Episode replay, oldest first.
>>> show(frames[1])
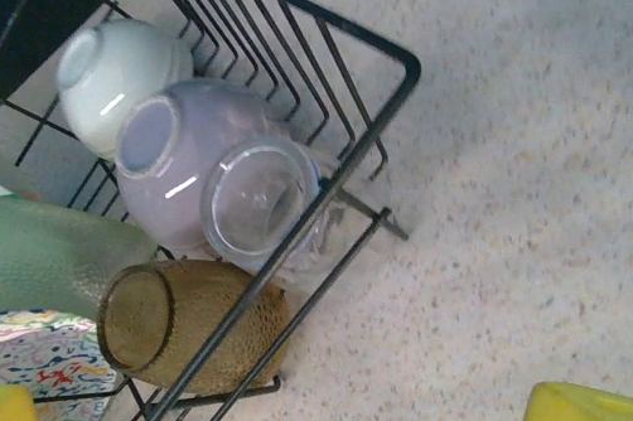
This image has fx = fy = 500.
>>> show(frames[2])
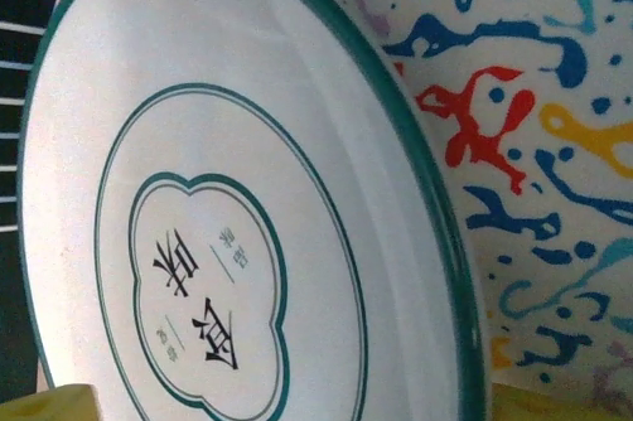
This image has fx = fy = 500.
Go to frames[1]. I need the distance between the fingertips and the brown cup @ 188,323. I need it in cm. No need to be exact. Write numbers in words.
thirteen centimetres
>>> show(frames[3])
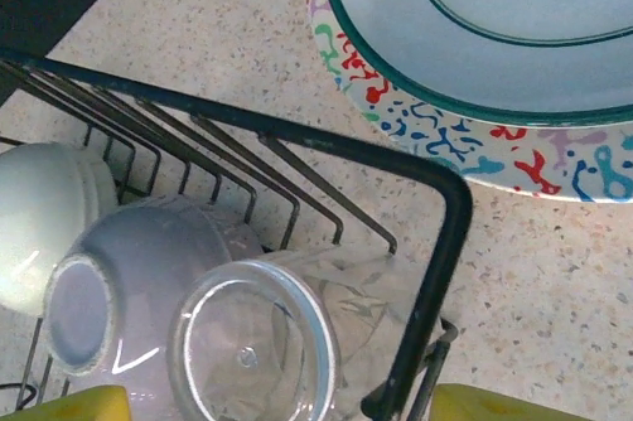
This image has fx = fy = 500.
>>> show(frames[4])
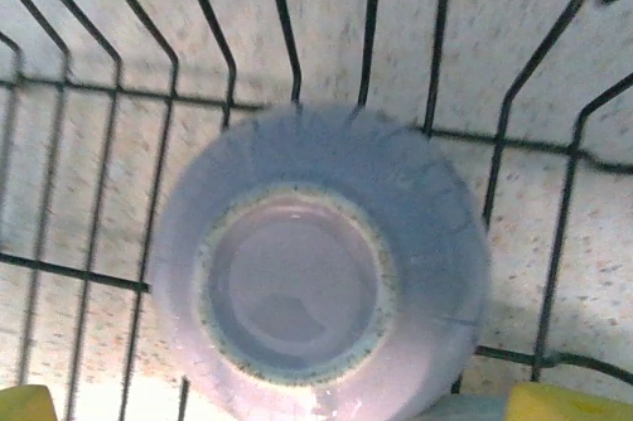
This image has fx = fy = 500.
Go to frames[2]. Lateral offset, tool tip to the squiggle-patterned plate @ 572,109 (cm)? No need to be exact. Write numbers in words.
right by five centimetres
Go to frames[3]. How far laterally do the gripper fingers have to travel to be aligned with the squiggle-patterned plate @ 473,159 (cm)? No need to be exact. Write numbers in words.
right by seven centimetres
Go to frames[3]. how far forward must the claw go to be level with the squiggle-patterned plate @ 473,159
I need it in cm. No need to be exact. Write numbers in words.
eleven centimetres
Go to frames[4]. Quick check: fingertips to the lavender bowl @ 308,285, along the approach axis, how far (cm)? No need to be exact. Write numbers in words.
three centimetres
